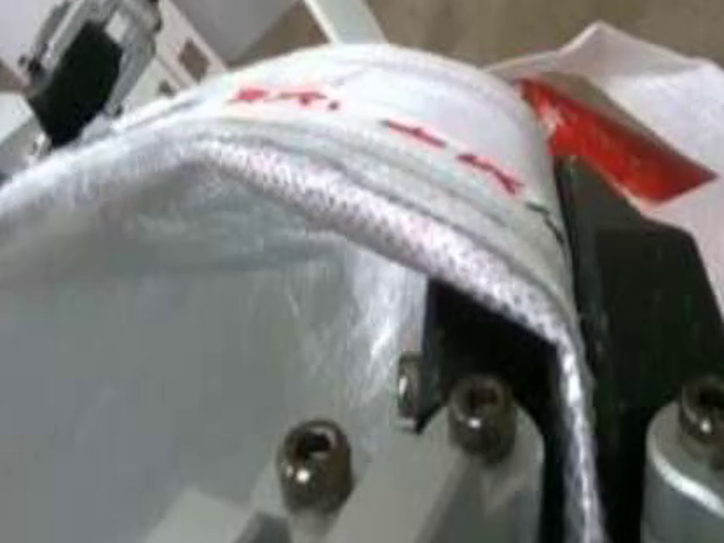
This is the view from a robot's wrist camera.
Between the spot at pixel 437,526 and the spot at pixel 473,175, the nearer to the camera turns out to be the spot at pixel 437,526.
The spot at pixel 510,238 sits eleven centimetres from the camera.
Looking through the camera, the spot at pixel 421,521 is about eight centimetres away.
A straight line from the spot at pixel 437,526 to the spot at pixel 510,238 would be four centimetres long.
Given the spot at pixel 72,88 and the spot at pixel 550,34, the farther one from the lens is the spot at pixel 550,34.
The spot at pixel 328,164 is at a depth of twelve centimetres.
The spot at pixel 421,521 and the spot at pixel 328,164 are five centimetres apart.
